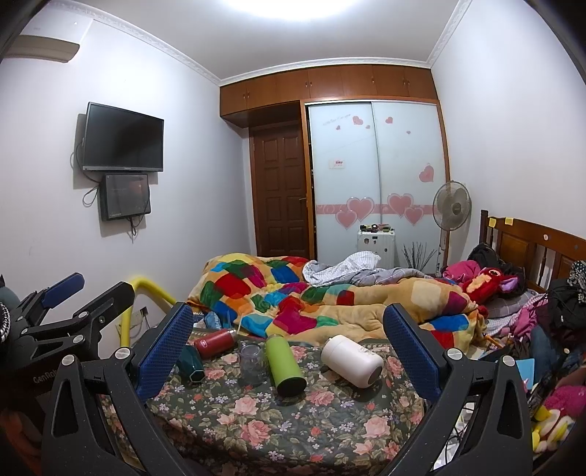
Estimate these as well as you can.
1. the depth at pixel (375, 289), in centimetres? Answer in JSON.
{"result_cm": 88.4}
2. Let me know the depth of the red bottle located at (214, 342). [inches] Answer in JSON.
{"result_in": 21.8}
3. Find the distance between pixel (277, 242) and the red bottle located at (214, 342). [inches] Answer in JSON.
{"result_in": 104.2}
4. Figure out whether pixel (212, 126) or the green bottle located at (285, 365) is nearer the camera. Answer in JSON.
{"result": "green bottle located at (285, 365)"}
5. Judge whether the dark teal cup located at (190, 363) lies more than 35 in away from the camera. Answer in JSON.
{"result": false}
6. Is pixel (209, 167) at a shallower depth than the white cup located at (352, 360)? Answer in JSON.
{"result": false}
